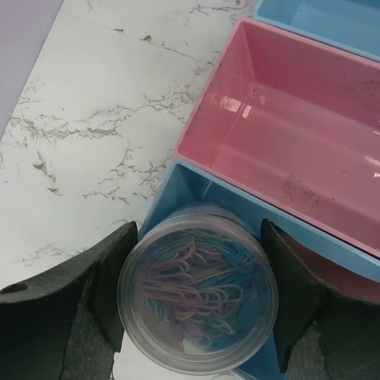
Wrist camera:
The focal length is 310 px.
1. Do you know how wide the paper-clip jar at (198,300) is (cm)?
5.7 cm
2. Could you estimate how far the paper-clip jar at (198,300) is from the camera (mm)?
115 mm
